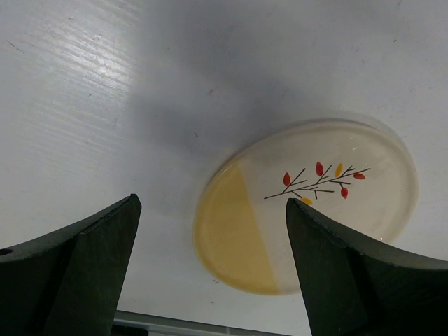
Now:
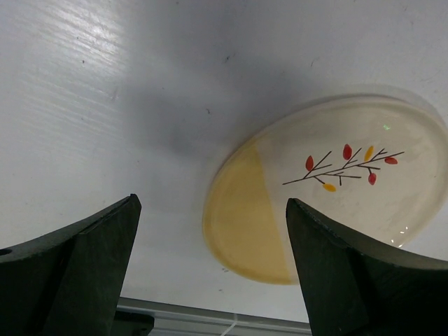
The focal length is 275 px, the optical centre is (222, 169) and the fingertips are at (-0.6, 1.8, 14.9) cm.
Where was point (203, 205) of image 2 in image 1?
[193, 217]
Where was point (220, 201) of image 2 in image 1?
[208, 213]
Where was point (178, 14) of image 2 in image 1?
[170, 56]
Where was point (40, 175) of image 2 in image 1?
[47, 192]
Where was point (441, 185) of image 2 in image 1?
[407, 198]
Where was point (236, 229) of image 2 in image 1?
[225, 241]
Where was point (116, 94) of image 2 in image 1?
[117, 121]
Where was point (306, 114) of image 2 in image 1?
[282, 136]
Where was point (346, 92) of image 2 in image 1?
[315, 117]
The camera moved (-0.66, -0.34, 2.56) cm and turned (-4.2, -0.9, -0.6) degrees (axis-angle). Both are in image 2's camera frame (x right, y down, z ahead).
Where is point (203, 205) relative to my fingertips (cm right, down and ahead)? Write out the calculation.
Match in image 1: (193, 217)
Lens distortion: small
Without the rotation = (193, 217) rotated by (4.2, 0.9, 0.6) degrees = (197, 196)
Parallax in y = 196 − 205 = -9 px, too small to triangulate
Estimated depth ≈ 22.3 cm
Right of the camera = (x − centre x) × depth / focal length = (203 − 222) × 22.3 / 275 = -1.5 cm
Down from the camera = (y − centre y) × depth / focal length = (205 − 169) × 22.3 / 275 = 2.9 cm
From the fingertips = (right, down, depth) − fingertips = (-1.5, 2.9, 22.3) − (-0.6, 1.8, 14.9) = (-0.9, 1.1, 7.4) cm
Between the fingers? no
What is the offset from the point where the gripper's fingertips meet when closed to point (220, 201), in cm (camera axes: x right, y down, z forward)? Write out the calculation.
Match in image 1: (208, 213)
Lens distortion: small
Without the rotation = (208, 213) rotated by (4.2, 0.9, 0.6) degrees = (212, 192)
Parallax in y = 192 − 201 = -9 px, too small to triangulate
Estimated depth ≈ 21.4 cm
Right of the camera = (x − centre x) × depth / focal length = (220 − 222) × 21.4 / 275 = -0.2 cm
Down from the camera = (y − centre y) × depth / focal length = (201 − 169) × 21.4 / 275 = 2.5 cm
From the fingertips = (right, down, depth) − fingertips = (-0.2, 2.5, 21.4) − (-0.6, 1.8, 14.9) = (0.4, 0.7, 6.5) cm
Between the fingers? no
